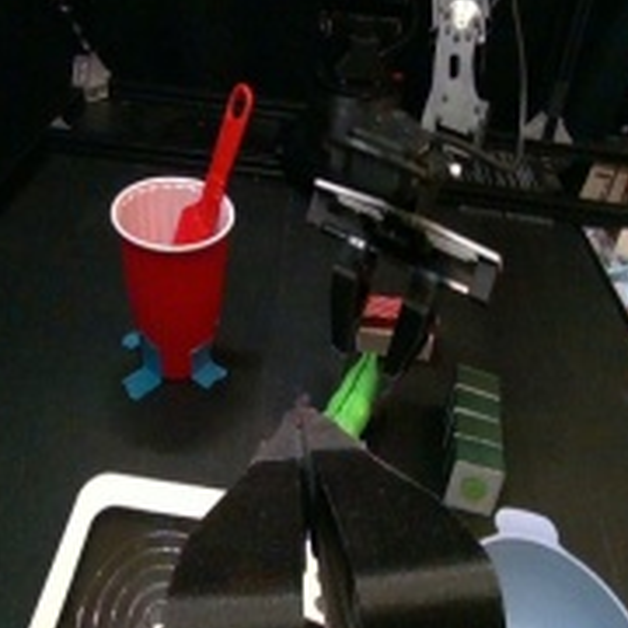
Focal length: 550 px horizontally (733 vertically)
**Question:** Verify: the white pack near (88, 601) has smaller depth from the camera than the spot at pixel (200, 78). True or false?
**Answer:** true

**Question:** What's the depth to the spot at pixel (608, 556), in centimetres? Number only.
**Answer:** 42

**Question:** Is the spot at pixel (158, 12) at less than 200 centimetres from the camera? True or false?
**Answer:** true

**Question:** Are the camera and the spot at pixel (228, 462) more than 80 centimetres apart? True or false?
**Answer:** false

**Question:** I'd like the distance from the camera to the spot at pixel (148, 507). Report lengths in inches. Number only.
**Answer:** 15

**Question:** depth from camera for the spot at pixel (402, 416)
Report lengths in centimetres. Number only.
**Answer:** 50

